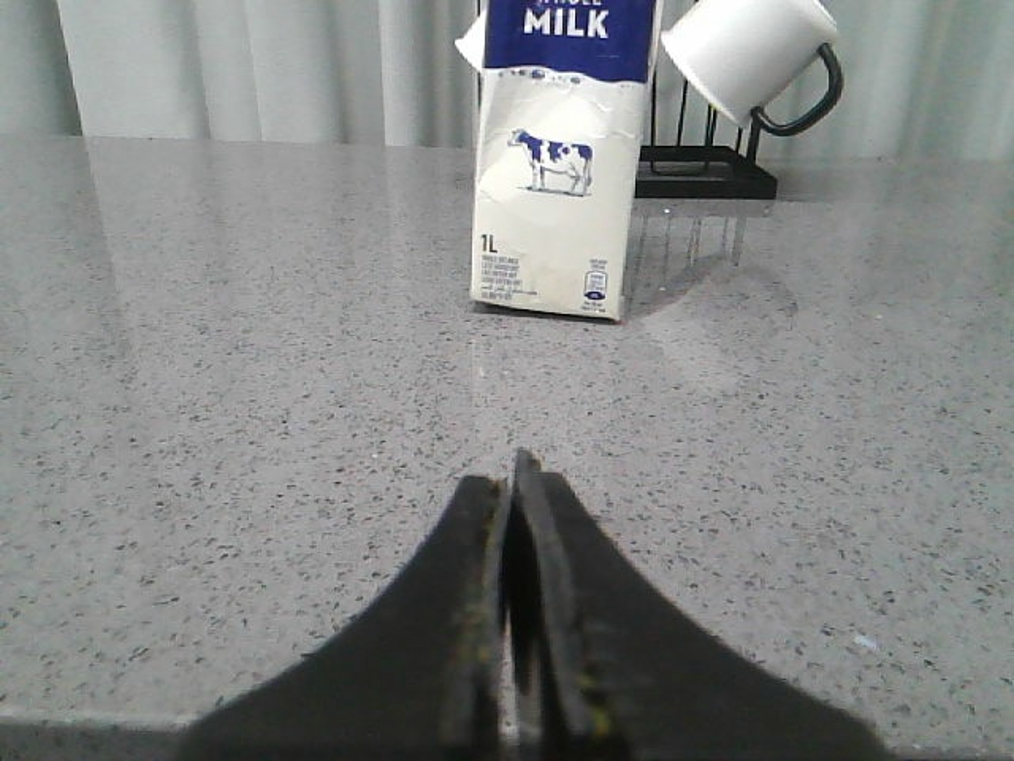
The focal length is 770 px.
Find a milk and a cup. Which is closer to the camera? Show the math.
Milk: pixel (564, 62), depth ≈ 32.8 cm
Cup: pixel (740, 51), depth ≈ 52.1 cm
Depths: 32.8 < 52.1
Answer: milk
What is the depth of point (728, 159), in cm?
66.9
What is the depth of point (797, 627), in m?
0.20
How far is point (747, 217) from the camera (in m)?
0.54
